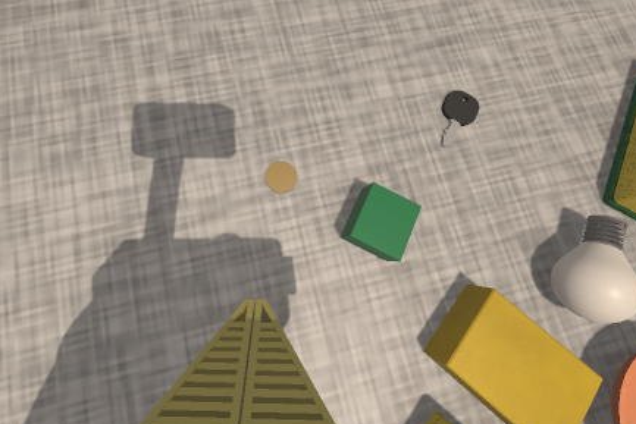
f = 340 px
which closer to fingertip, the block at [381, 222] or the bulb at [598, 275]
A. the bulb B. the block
B. the block
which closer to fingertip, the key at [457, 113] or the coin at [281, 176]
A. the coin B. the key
A. the coin
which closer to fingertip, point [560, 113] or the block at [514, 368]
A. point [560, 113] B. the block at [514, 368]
B. the block at [514, 368]
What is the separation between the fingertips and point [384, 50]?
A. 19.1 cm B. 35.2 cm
A. 19.1 cm
